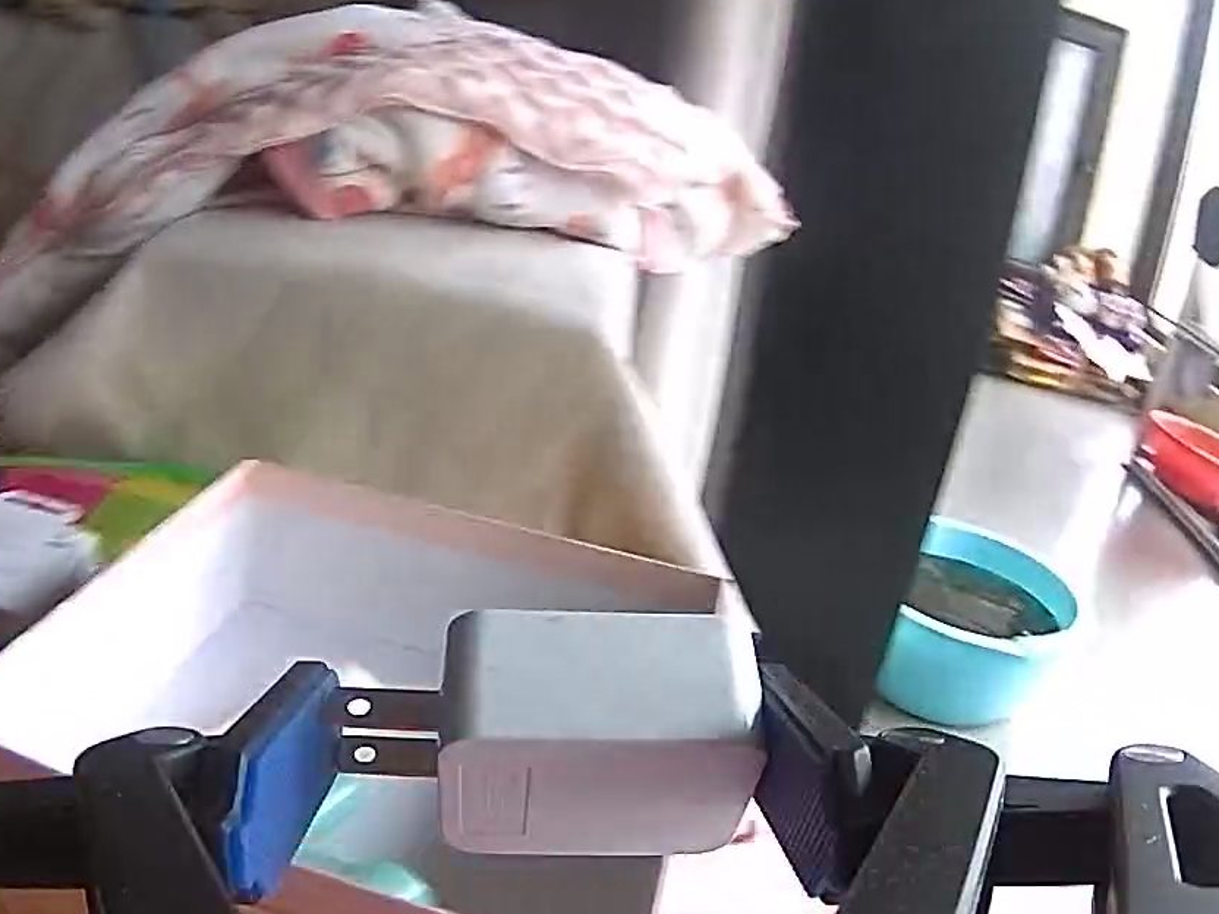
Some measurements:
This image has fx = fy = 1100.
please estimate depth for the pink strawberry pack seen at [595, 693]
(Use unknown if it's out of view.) unknown
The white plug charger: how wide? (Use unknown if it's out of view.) 0.034 meters
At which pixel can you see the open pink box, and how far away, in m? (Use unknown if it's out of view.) [79, 654], 0.316 meters
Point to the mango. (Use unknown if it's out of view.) unknown
